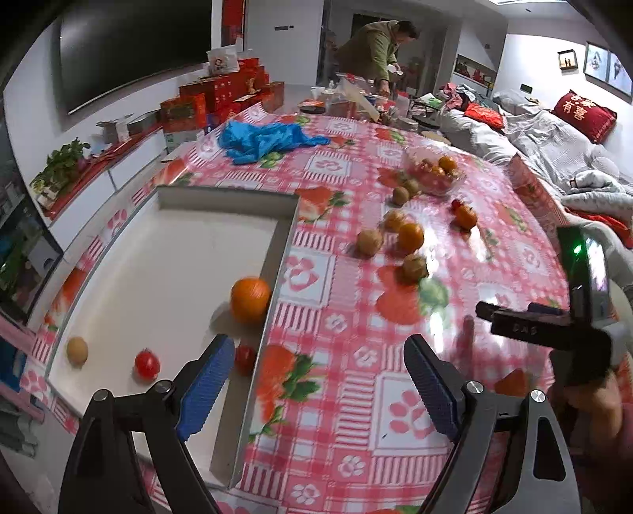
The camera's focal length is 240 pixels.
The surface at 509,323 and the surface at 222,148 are 536 millimeters apart.
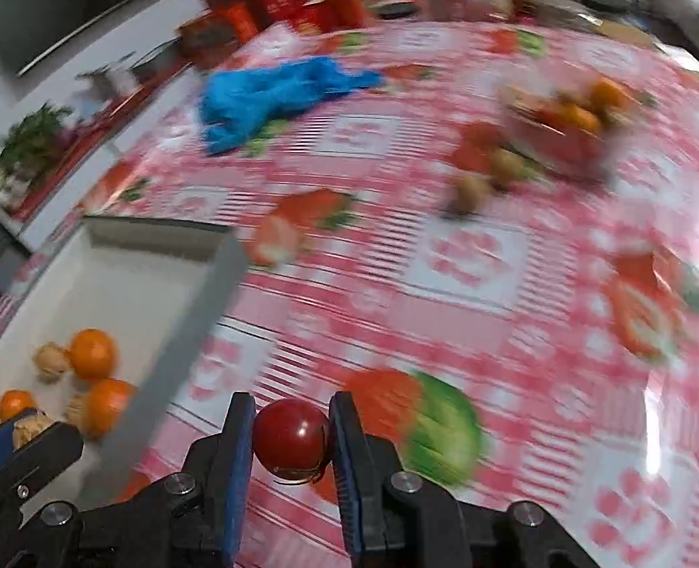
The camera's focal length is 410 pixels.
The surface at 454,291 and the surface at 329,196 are 134 millimeters apart.
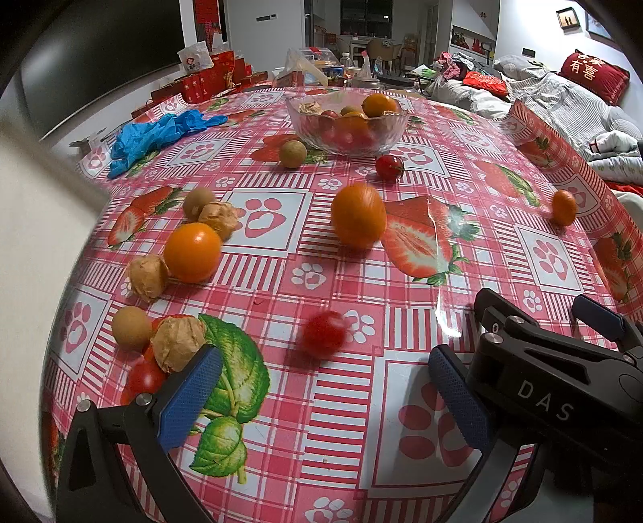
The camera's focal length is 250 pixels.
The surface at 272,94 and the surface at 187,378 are 533 millimeters apart.
